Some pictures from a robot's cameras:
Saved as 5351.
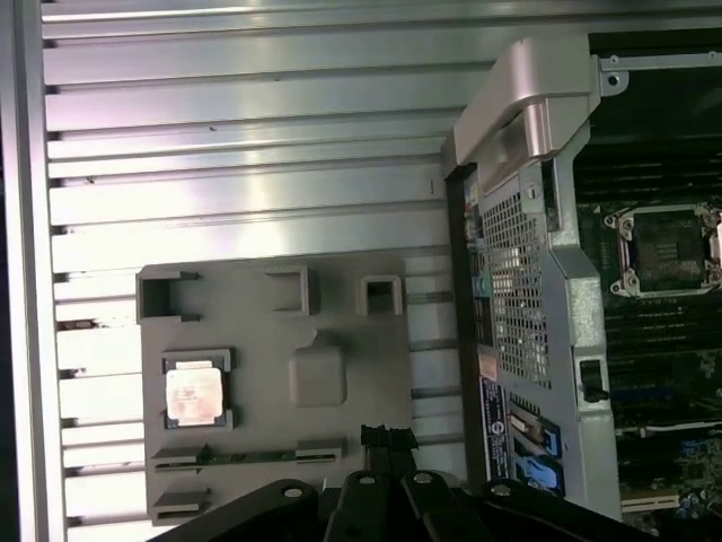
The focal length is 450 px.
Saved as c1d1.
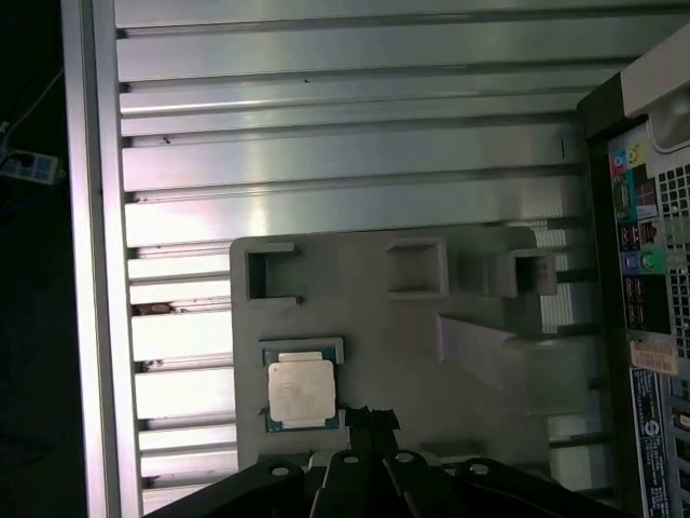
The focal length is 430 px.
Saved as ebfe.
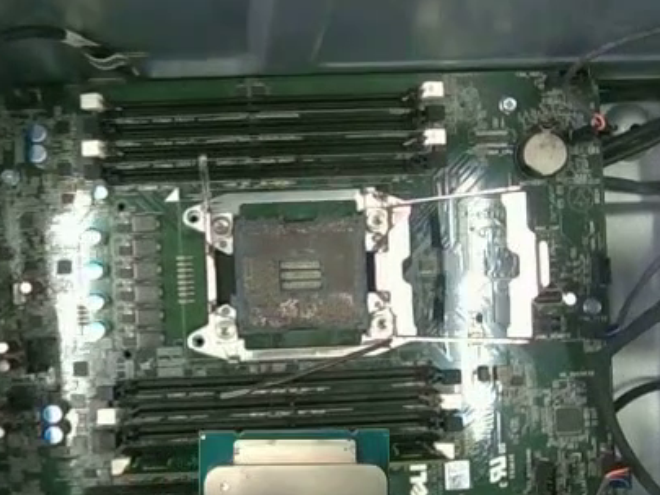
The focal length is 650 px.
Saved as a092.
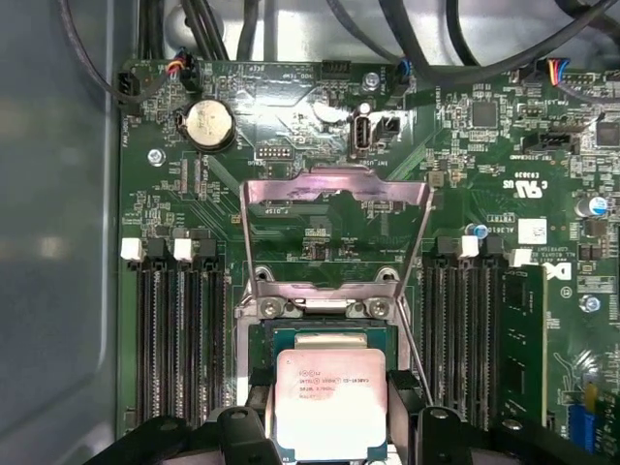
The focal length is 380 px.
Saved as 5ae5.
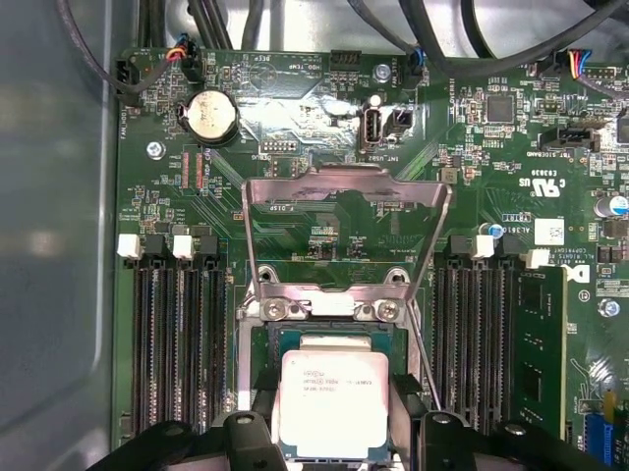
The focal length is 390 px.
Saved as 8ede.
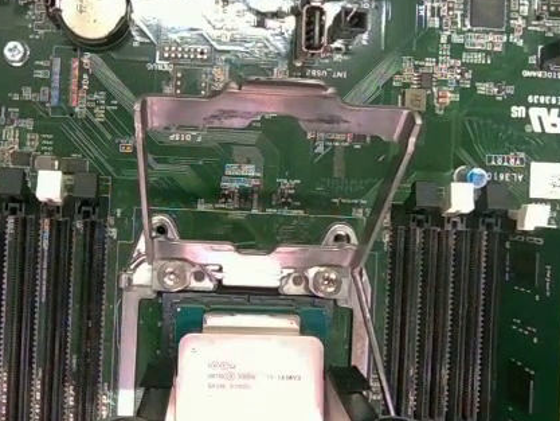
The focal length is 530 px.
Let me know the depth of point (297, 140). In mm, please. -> 168 millimetres
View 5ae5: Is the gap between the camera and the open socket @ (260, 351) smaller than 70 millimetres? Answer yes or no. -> No
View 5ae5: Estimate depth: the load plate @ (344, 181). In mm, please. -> 164 millimetres
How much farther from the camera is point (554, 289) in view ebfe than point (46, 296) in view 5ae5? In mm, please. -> 174 millimetres
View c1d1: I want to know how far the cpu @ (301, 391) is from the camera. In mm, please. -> 279 millimetres
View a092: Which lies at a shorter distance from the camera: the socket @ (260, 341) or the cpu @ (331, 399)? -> The cpu
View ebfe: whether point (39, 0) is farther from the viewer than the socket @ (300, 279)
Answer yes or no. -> No
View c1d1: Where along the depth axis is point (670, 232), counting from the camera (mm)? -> 251 millimetres
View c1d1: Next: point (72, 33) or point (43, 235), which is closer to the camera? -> Point (72, 33)
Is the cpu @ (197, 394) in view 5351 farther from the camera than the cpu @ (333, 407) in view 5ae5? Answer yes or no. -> Yes
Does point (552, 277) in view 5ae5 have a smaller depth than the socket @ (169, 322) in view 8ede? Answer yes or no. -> Yes
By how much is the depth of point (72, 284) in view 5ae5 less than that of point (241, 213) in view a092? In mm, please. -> 31 millimetres
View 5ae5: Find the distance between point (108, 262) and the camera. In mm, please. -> 158 millimetres
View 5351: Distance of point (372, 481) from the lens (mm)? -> 114 millimetres
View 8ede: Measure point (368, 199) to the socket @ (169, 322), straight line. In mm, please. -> 73 millimetres
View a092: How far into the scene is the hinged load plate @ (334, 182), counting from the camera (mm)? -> 171 millimetres
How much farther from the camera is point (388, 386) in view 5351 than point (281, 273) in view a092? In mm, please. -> 199 millimetres
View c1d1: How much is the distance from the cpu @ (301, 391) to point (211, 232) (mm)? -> 126 millimetres
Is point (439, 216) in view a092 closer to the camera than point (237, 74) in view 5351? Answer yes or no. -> Yes
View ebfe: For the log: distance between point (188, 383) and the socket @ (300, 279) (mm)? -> 69 millimetres
